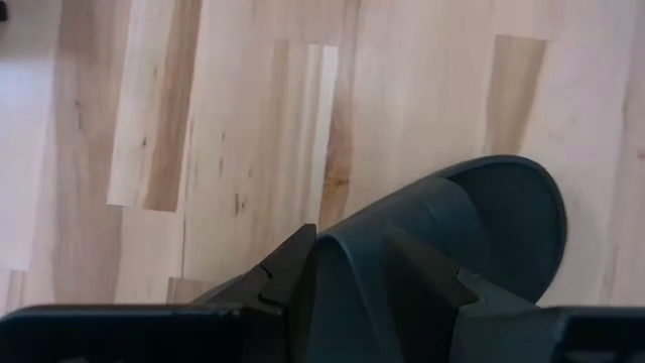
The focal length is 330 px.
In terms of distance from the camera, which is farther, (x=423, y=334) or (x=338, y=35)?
(x=338, y=35)

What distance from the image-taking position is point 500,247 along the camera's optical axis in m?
0.180

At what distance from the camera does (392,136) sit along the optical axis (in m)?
0.208

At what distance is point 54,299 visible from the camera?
21.5cm

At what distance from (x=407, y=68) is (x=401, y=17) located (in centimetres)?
3.2

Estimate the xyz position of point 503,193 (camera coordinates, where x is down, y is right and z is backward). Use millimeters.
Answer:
(5, 98, -178)

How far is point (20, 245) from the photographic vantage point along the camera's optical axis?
21.3 centimetres

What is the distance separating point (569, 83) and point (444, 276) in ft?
0.671

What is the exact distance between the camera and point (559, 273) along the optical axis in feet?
0.696

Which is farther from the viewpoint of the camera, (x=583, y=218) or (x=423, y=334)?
(x=583, y=218)

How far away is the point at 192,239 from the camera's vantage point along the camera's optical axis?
0.697ft

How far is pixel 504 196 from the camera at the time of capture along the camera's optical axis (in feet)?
0.582

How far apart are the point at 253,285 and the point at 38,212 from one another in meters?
0.229

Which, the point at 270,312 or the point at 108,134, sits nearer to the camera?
the point at 270,312

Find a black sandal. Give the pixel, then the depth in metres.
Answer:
[474,242], 0.157 metres

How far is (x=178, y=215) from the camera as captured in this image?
0.212 m

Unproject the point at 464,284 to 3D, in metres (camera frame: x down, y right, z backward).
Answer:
(0.020, 0.028, -0.066)

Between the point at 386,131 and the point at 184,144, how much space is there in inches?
5.11
